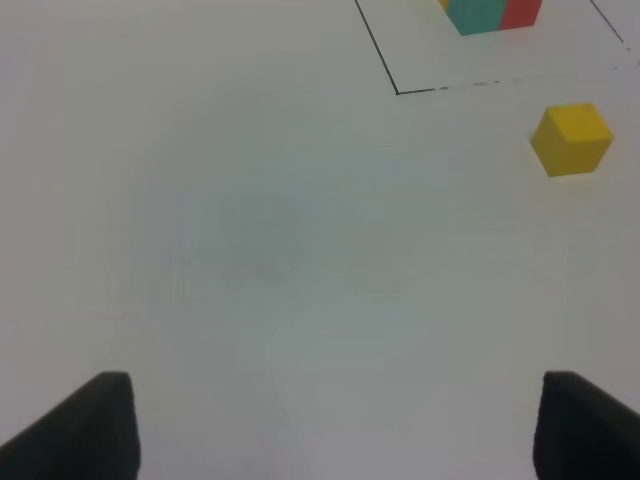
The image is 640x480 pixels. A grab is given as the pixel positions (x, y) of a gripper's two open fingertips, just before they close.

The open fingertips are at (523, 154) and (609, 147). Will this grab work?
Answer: Yes

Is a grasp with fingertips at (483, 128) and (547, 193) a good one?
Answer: No

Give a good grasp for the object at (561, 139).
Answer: [[527, 121], [597, 183]]

